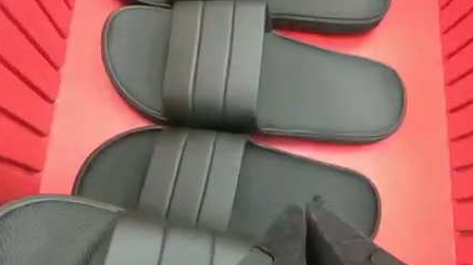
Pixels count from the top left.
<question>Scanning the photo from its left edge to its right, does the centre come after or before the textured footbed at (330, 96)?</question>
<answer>before</answer>
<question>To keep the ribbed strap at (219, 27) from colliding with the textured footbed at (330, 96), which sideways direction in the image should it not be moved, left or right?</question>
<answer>right</answer>
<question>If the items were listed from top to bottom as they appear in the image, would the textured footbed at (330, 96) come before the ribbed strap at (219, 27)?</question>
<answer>no</answer>
